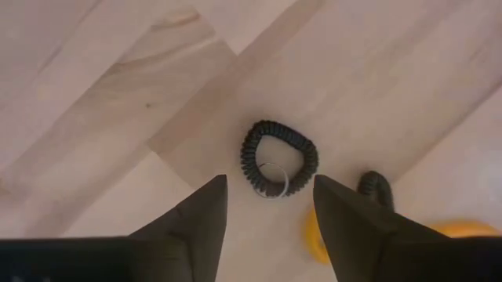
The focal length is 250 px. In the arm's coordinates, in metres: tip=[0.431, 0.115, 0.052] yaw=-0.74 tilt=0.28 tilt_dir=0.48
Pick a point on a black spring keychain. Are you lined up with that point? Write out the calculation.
Black spring keychain: pixel (274, 189)
Going straight down, the gripper lands at: (256, 164)
Offset right in the picture ≈ 0.013 m
Offset up in the picture ≈ -0.017 m
Picture right, in the arm's axes = (cos(yaw), sin(yaw)) = (cos(-0.74), sin(-0.74)) = (0.738, -0.674)
Picture up, in the arm's axes = (-sin(yaw), cos(yaw)) = (0.674, 0.738)
Move = offset right · picture right + offset up · picture up = 0.013 · (0.738, -0.674) + (-0.017) · (0.674, 0.738) = (-0.002, -0.021) m
Target = tip + move = (0.431, 0.115) + (-0.002, -0.021) = (0.429, 0.094) m
Length of the move = √((-0.002)² + (-0.021)²) = 0.021 m
Lined up (within 0.02 m)? 0.021 ≥ 0.02, so no
